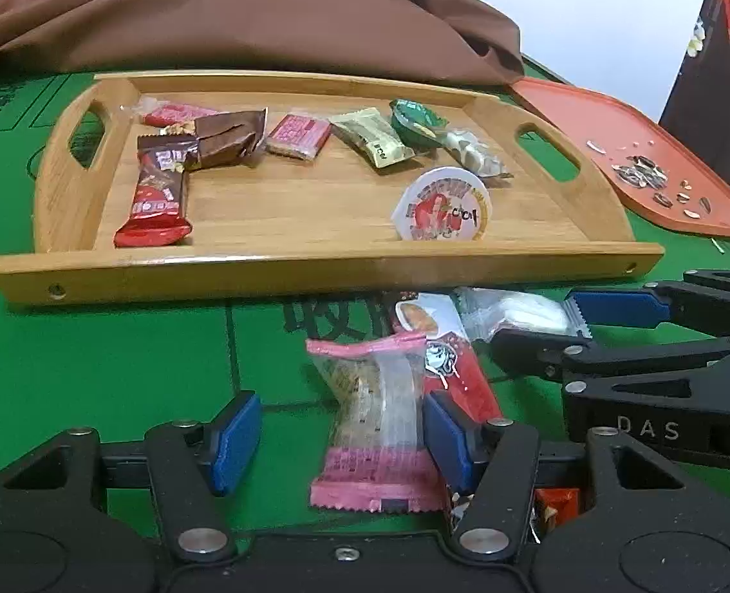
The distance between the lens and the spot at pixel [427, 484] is 150 millimetres.
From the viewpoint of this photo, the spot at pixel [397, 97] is 420 millimetres away.
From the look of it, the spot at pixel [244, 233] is 235 millimetres from the camera.
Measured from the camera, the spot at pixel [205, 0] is 420 millimetres away.
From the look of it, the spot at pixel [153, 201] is 212 millimetres from the camera.
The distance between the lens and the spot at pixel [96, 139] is 287 millimetres.
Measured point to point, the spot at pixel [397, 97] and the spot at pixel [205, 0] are 237 millimetres apart.
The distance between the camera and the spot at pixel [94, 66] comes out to 402 millimetres.
